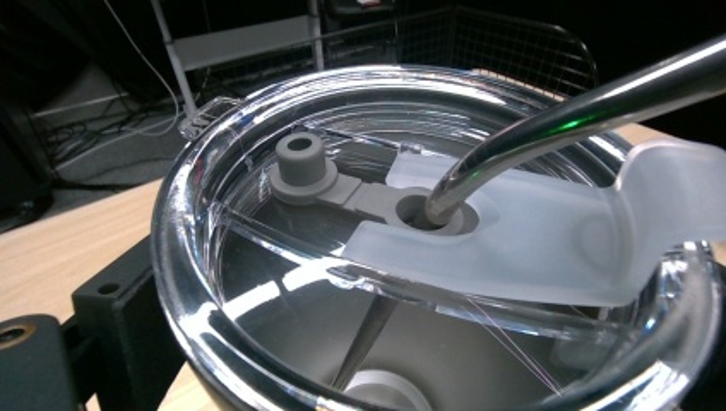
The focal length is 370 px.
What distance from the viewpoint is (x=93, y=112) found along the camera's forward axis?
208.3cm

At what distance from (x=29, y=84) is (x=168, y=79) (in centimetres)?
62.9

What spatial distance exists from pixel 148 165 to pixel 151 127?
1.245ft

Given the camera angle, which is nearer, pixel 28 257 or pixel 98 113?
pixel 28 257

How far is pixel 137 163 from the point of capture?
66.92 inches

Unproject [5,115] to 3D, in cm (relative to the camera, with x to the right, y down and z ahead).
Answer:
(-138.0, -34.9, 142.8)

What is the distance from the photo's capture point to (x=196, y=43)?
6.086 ft

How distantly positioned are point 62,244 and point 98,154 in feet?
5.579

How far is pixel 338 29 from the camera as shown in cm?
222.3

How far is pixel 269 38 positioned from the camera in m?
2.026

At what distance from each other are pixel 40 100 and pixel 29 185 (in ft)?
2.686

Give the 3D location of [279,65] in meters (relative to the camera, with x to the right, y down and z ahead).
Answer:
(-0.537, -0.902, 2.390)

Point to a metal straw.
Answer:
[591, 98]

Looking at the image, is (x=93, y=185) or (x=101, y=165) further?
(x=101, y=165)

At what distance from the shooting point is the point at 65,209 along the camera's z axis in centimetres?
146.8

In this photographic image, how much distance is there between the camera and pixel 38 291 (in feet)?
1.134

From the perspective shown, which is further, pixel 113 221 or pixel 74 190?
pixel 74 190

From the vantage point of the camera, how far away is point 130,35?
1811 mm
